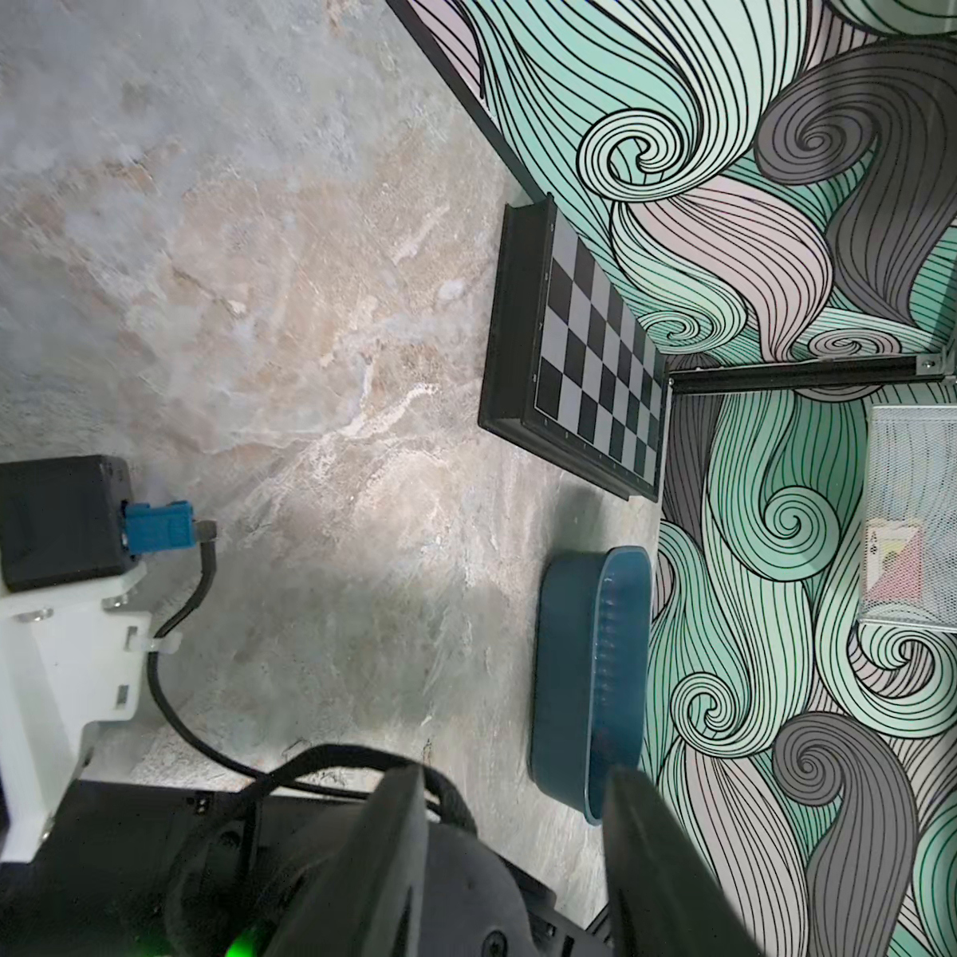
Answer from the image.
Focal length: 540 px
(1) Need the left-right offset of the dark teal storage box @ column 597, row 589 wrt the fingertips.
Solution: Close to 7.4 cm right.
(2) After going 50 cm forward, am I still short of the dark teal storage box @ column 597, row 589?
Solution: no
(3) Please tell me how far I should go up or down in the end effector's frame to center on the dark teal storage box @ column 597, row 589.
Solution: It's 20.7 cm down.
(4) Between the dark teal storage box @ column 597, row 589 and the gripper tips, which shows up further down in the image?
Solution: The gripper tips are further down in the image.
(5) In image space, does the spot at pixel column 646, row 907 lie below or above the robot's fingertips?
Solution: The spot at pixel column 646, row 907 appears below the robot's fingertips in the 2D image.
